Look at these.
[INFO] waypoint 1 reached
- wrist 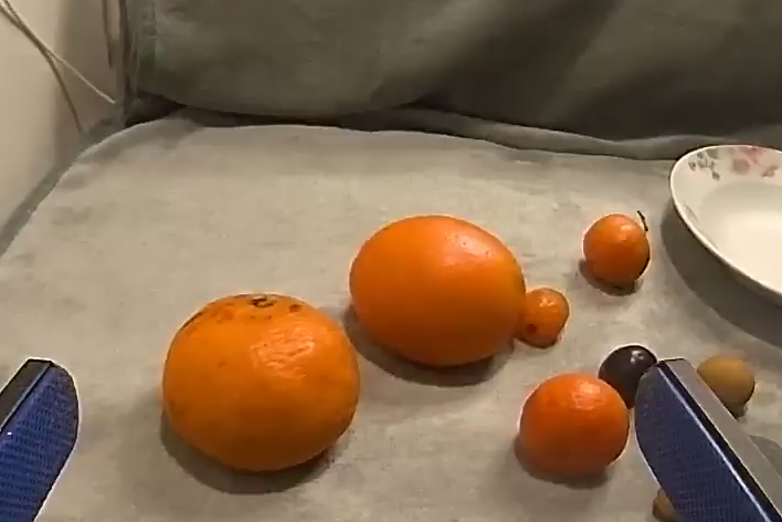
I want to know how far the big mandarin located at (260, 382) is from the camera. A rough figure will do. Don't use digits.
Two hundred ten millimetres
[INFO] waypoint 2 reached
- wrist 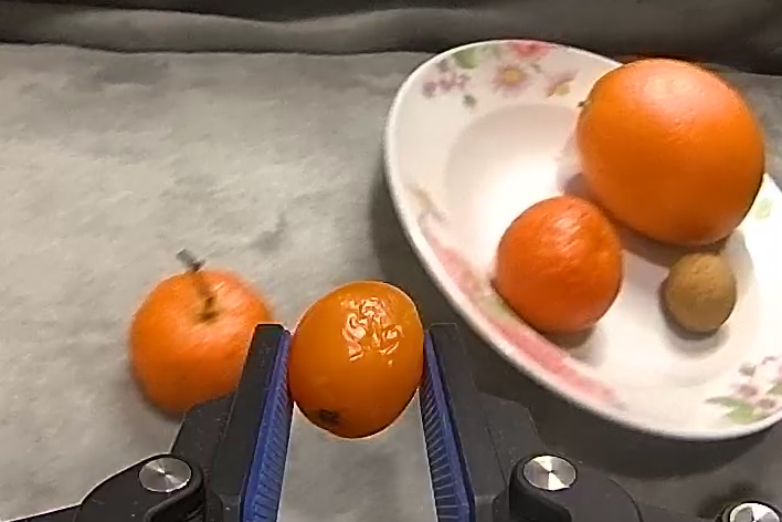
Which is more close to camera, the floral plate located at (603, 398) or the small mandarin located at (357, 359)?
The small mandarin
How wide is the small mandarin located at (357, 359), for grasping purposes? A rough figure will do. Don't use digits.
Twenty-three millimetres
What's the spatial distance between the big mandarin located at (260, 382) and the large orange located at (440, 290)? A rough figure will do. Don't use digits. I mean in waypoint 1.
Eighty-seven millimetres
